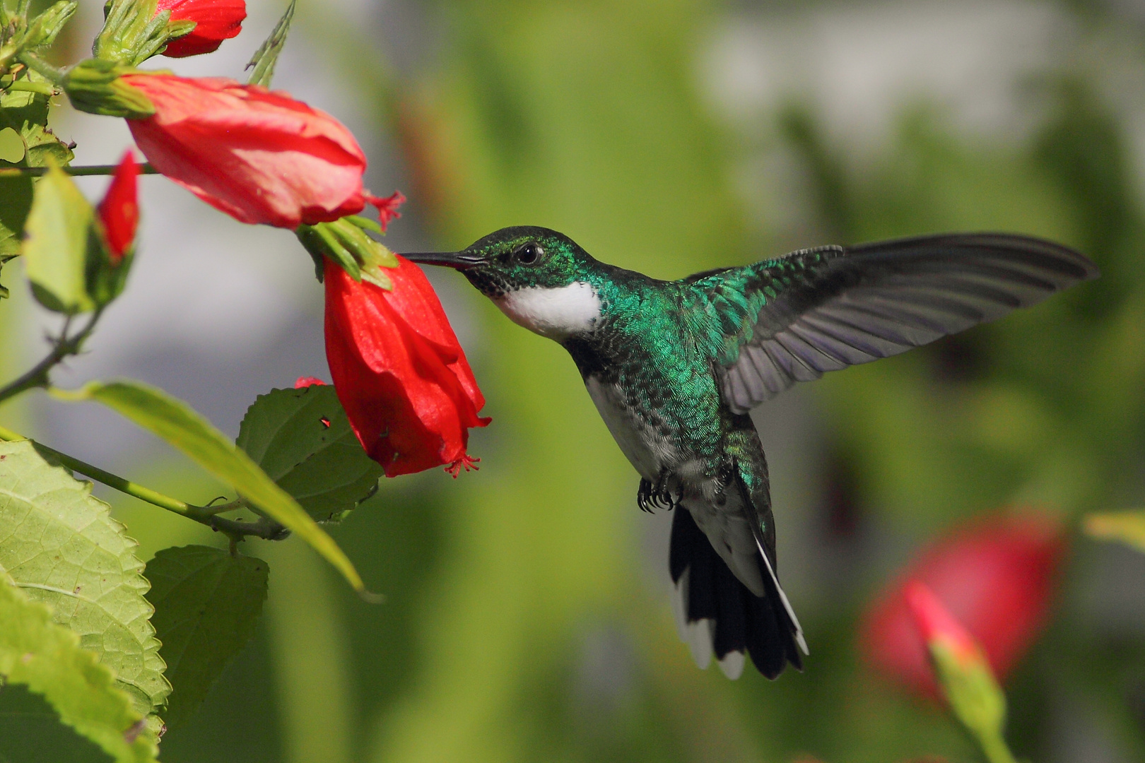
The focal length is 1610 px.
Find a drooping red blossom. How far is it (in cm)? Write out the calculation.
Pixel: (252, 151)
Edge pixels: (121, 78), (391, 206)
Size in the image = sqrt((391 - 121)^2 + (206 - 78)^2) = 299 px
True size: about 4.5 cm
Depth = focal length * true size / size in the image = 1610 * 4.5 / 299 = 24.2 cm
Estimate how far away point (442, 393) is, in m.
0.262
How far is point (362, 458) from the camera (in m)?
0.261
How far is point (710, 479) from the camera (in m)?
0.345
